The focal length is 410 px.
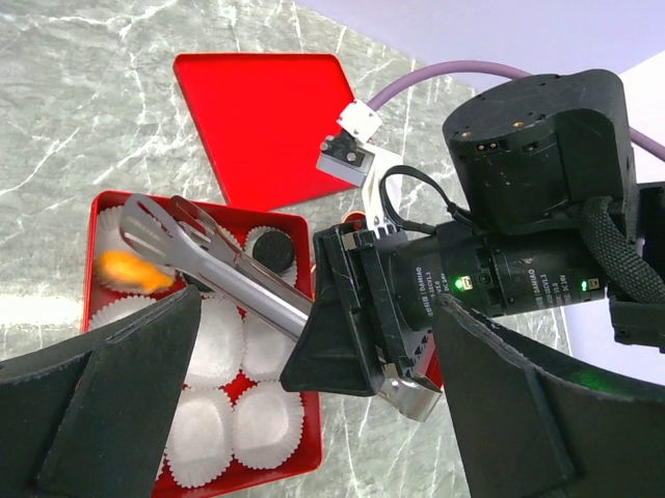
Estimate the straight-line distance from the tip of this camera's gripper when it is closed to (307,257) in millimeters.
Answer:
281

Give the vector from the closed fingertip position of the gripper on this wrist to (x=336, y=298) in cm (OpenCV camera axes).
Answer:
(0.9, 1.0, 9.5)

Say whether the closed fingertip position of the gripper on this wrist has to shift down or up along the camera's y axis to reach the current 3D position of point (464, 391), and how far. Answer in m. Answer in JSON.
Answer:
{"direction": "down", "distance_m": 0.021}

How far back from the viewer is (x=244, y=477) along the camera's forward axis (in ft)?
1.177

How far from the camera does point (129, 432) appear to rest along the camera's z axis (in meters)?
0.099

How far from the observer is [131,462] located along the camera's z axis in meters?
0.100

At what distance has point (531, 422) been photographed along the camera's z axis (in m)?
0.075

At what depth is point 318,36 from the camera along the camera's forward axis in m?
0.600

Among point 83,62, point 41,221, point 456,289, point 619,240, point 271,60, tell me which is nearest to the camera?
point 619,240

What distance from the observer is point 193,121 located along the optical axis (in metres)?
0.456

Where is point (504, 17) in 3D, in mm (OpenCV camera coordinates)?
(280, -379, 648)

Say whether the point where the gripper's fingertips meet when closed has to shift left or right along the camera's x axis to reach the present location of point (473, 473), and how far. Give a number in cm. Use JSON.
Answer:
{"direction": "right", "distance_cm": 4.3}

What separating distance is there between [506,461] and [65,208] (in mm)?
402

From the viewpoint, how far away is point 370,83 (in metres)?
0.637

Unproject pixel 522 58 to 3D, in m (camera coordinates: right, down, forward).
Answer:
(0.351, -0.355, 0.739)

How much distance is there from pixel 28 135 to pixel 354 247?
1.091 feet

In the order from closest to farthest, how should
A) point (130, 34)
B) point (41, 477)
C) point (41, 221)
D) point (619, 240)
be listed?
1. point (41, 477)
2. point (619, 240)
3. point (41, 221)
4. point (130, 34)

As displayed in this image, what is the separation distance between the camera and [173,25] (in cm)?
47.2

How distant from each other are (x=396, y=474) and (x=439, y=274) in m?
0.363

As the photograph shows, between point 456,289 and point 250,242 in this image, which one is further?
point 250,242

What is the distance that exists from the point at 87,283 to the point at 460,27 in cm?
66.5

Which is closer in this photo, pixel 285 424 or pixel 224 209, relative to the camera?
pixel 224 209

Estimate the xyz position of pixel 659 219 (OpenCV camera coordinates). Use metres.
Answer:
(0.153, -0.015, 0.188)

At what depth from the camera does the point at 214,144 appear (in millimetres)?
464

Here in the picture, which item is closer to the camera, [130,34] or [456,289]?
[456,289]

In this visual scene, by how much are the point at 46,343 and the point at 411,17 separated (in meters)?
0.655

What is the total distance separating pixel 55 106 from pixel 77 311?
19.7cm
